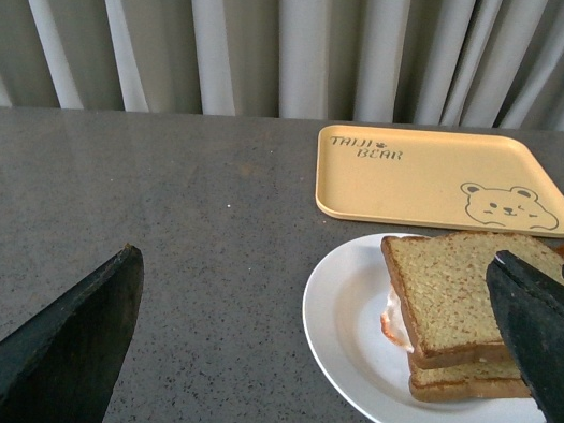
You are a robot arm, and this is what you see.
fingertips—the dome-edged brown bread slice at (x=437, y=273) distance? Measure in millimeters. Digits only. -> 274
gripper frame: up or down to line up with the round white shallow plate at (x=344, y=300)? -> down
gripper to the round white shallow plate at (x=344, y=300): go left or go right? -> right
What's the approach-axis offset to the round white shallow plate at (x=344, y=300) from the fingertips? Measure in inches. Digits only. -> 7.6
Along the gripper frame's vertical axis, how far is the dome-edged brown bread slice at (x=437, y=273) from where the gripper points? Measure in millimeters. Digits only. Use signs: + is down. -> 171
